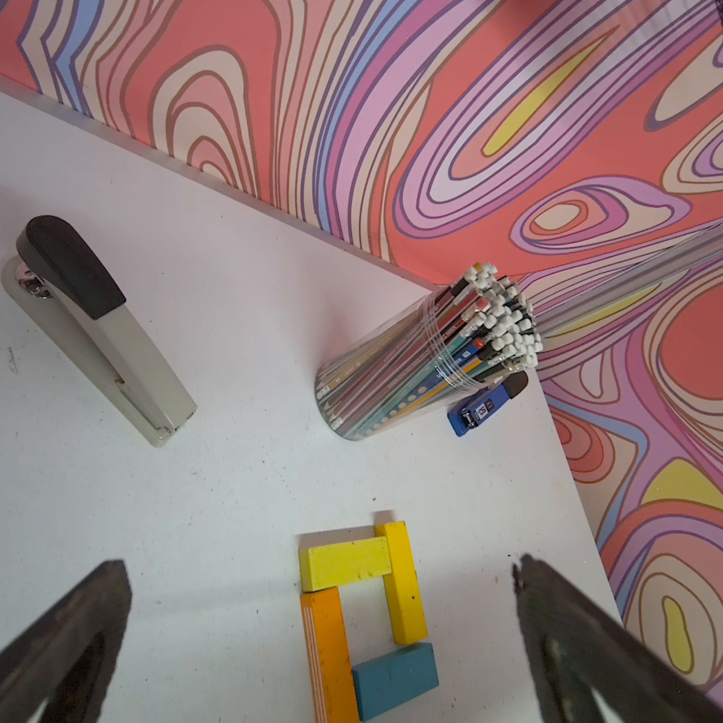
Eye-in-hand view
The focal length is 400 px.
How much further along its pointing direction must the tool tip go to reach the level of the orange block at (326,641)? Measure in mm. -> 113 mm
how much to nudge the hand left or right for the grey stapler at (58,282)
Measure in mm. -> 153 mm left
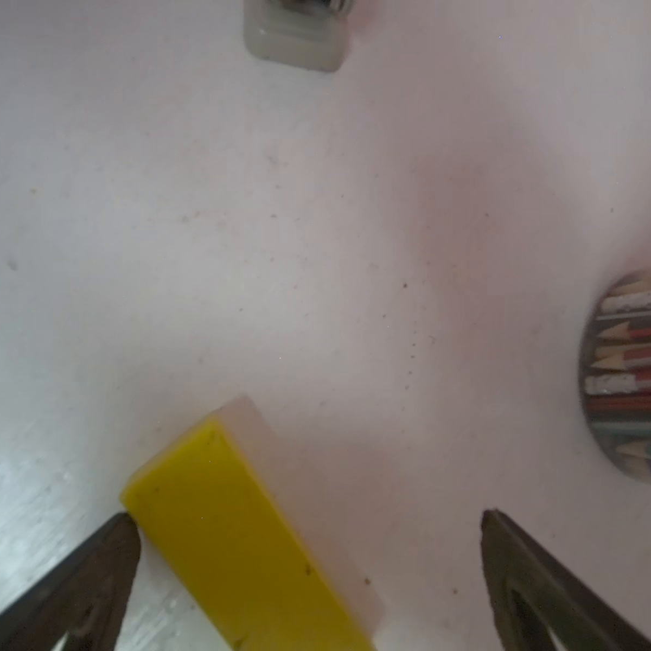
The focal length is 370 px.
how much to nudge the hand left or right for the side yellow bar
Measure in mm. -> 31 mm left
